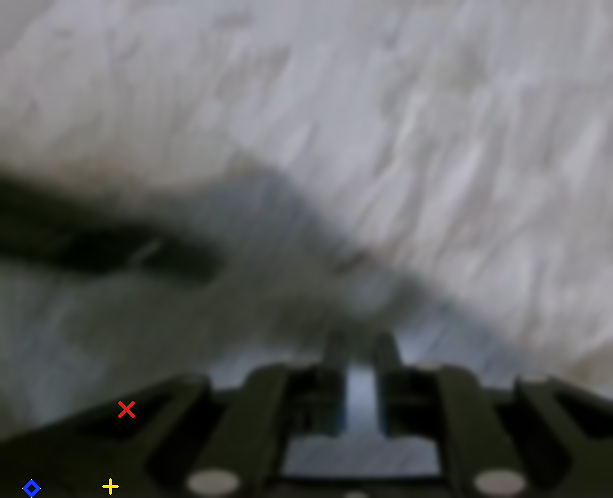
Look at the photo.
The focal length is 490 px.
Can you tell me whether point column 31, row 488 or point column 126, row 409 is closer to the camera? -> Point column 31, row 488.
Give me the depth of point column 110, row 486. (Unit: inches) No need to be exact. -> 2 inches.
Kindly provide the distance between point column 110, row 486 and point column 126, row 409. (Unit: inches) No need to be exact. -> 1 inch.
